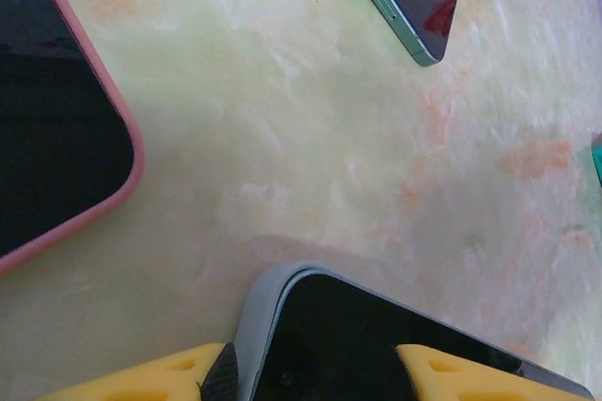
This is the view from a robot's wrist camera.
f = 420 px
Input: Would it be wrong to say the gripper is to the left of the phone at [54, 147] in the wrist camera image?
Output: Yes
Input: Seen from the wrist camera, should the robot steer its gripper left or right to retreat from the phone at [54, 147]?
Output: Right
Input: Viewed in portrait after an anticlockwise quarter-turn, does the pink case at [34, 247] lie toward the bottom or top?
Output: Bottom
